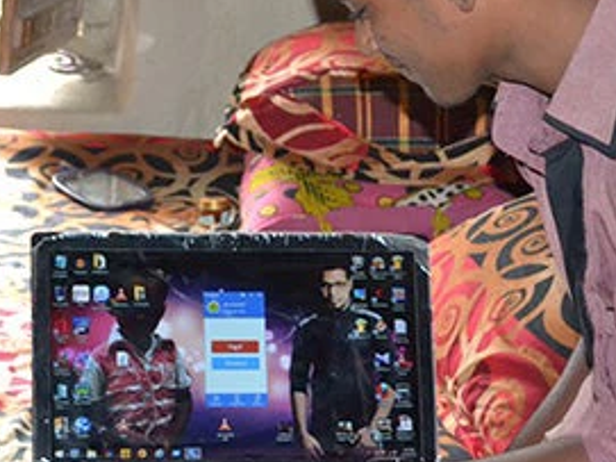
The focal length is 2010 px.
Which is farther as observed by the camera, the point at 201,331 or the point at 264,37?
the point at 264,37

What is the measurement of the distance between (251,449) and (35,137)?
156 centimetres

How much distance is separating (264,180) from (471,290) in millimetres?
683

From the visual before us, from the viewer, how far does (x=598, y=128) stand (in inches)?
73.4

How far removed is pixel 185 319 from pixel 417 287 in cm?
29

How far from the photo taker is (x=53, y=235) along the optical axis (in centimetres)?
249

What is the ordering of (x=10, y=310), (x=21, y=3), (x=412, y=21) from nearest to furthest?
(x=412, y=21) < (x=10, y=310) < (x=21, y=3)

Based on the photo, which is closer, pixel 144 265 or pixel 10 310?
pixel 144 265

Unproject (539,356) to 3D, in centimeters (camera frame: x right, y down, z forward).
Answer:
(30, 16, 263)

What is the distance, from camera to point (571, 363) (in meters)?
2.32

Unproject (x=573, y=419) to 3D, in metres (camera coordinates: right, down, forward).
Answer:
(0.28, 0.20, 2.13)

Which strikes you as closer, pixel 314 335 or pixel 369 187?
pixel 314 335

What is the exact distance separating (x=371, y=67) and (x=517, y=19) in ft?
5.22

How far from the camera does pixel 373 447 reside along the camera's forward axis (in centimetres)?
248

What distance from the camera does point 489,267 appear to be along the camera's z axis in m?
2.86

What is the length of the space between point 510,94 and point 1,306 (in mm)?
1371

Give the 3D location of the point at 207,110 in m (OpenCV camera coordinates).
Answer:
(-0.21, -0.26, 4.29)

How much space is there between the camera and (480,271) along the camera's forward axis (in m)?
2.87

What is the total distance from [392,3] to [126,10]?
8.11 feet

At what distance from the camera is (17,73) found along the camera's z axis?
4.32m

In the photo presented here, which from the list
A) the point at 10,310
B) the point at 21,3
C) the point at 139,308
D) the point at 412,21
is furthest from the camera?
the point at 21,3

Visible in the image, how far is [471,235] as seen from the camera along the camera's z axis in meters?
2.99

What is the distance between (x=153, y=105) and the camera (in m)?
4.27
